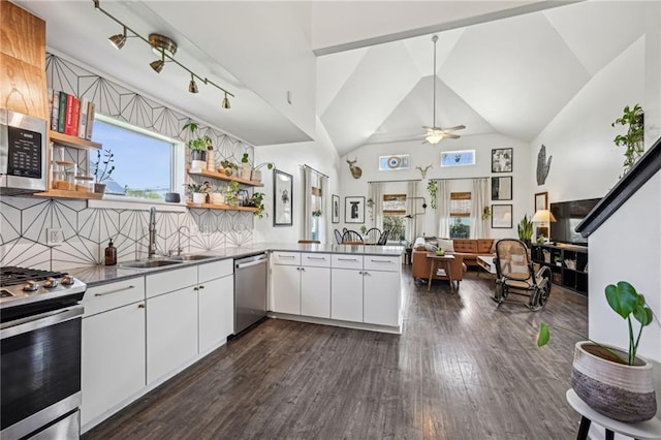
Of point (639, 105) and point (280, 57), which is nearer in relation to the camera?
point (280, 57)

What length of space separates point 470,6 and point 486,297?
4022mm

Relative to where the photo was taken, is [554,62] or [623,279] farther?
[554,62]

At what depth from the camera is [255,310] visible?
3.29 metres

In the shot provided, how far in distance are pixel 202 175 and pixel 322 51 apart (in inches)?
77.4

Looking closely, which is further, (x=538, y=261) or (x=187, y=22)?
(x=538, y=261)

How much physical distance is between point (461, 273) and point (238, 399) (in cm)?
442

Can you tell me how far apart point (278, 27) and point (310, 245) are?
256cm

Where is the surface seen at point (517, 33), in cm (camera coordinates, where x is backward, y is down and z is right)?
(-455, -293, 295)

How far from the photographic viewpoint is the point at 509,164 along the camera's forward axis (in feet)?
26.6

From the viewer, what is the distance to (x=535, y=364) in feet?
8.28

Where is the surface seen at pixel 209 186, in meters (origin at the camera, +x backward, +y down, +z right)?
(-3.20, -0.37, -1.34)

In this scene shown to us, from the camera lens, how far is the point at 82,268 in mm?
2059

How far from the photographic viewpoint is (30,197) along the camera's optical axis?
1810 mm

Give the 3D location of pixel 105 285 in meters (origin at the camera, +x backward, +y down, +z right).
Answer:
(-1.72, 0.39, -1.33)

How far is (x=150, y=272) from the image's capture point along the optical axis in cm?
201

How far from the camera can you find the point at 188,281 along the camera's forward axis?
7.69 ft

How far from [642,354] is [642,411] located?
30 centimetres

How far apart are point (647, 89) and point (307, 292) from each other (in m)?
3.88

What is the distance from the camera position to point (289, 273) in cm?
347

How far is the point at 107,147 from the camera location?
2.36 meters

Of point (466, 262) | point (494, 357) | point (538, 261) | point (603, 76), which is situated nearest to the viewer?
point (494, 357)

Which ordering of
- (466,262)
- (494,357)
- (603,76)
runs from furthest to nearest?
(466,262) → (603,76) → (494,357)
